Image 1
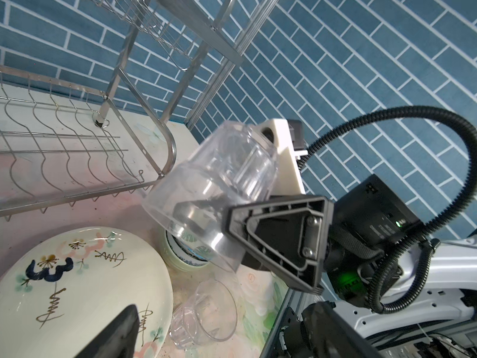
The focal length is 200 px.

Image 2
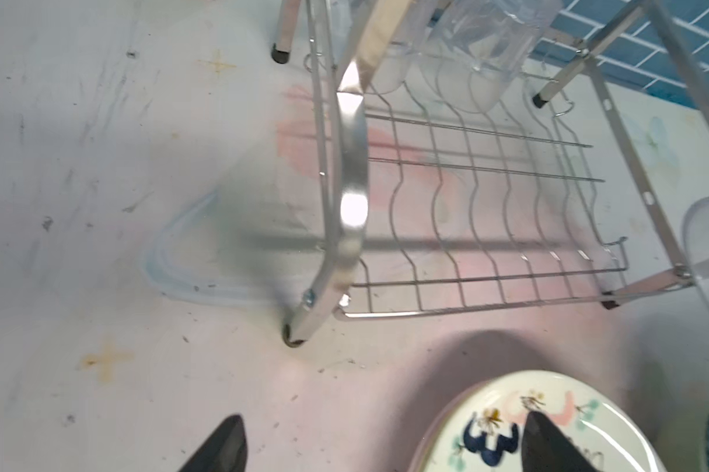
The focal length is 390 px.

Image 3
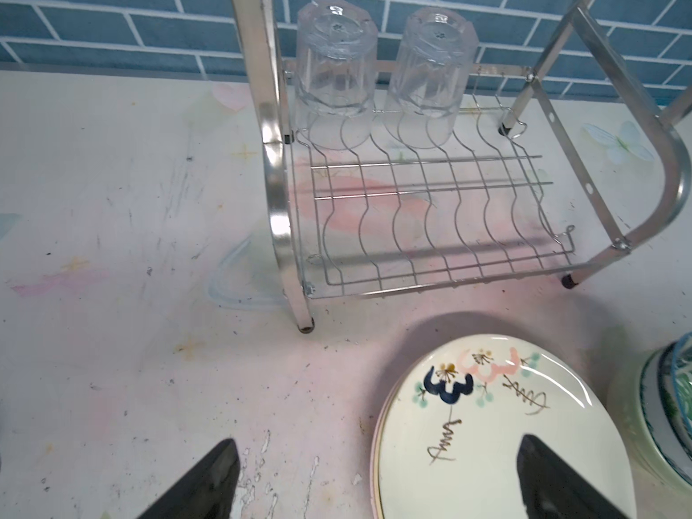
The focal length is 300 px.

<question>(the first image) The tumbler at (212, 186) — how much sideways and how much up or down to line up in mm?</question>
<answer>left: 6, up: 32</answer>
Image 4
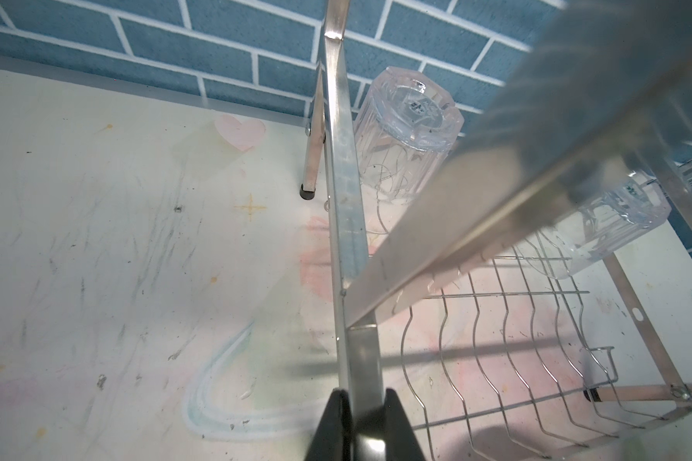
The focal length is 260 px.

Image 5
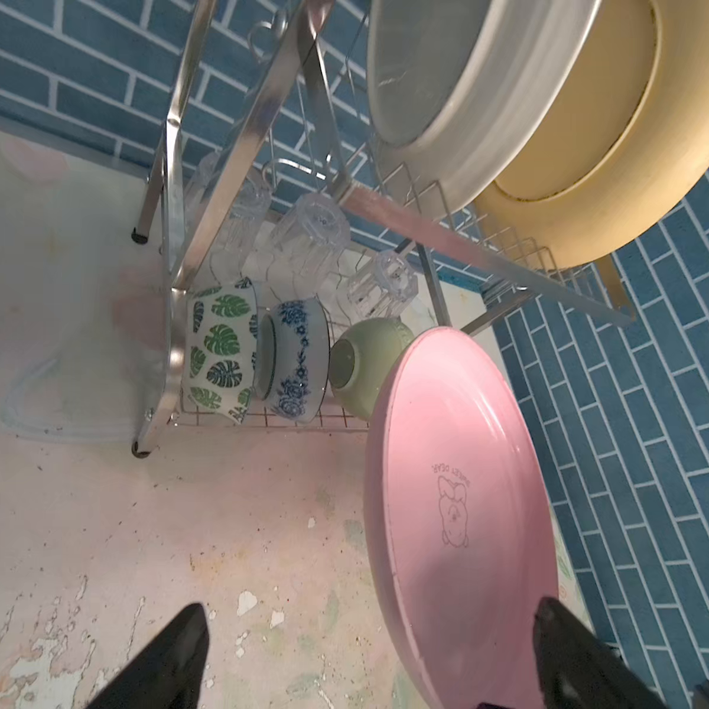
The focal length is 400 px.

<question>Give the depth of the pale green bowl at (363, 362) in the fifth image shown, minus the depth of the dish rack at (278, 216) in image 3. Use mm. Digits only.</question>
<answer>250</answer>
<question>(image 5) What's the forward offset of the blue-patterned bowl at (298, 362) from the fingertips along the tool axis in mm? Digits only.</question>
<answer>262</answer>
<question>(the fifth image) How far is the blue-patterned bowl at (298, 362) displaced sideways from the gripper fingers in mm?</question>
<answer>left: 58</answer>
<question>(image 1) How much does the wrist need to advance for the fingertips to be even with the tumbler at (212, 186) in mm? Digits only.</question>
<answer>62</answer>
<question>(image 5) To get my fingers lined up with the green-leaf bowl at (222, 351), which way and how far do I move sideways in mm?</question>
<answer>left: 110</answer>
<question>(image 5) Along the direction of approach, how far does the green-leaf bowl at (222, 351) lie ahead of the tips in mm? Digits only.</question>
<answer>226</answer>
